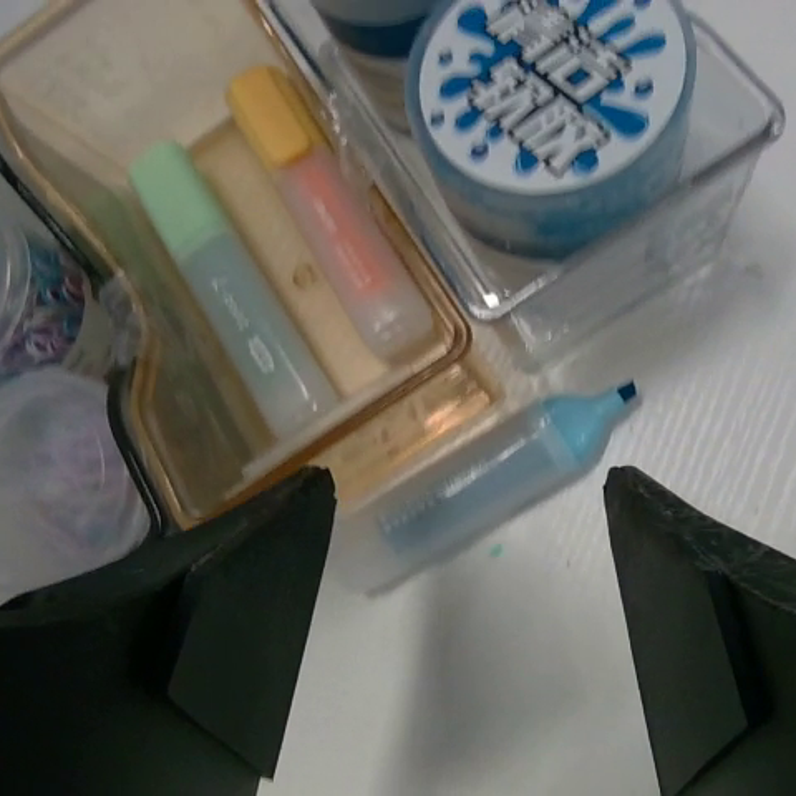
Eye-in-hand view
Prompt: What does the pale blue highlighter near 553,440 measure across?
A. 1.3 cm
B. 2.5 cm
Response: B. 2.5 cm

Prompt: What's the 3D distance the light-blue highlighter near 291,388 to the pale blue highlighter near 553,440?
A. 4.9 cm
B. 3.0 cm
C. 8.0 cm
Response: C. 8.0 cm

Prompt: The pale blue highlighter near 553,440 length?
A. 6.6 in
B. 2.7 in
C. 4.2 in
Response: C. 4.2 in

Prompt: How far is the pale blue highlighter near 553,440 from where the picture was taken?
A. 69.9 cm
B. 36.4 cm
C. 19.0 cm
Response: C. 19.0 cm

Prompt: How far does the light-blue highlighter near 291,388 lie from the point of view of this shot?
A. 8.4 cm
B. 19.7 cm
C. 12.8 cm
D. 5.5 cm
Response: B. 19.7 cm

